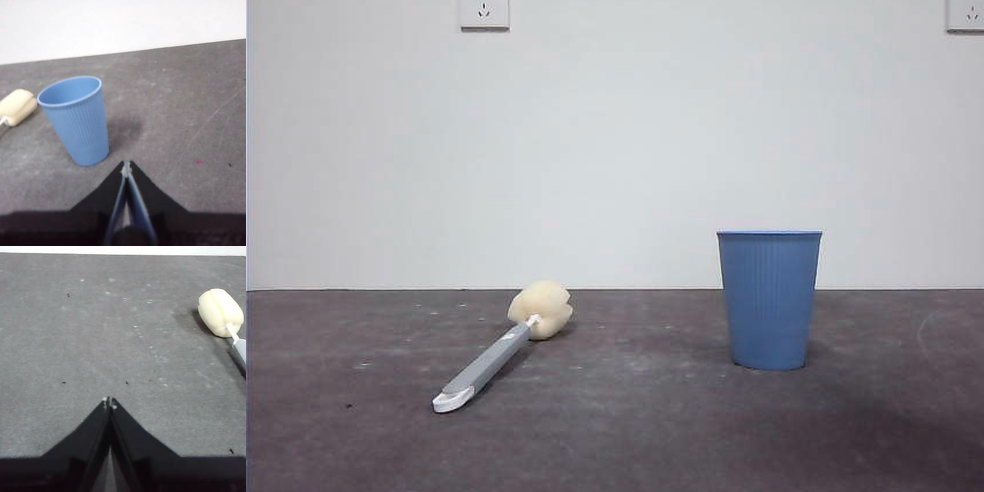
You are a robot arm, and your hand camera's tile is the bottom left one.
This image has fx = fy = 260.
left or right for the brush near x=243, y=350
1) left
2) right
2) right
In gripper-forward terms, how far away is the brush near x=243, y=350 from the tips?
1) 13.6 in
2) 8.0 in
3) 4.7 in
2) 8.0 in
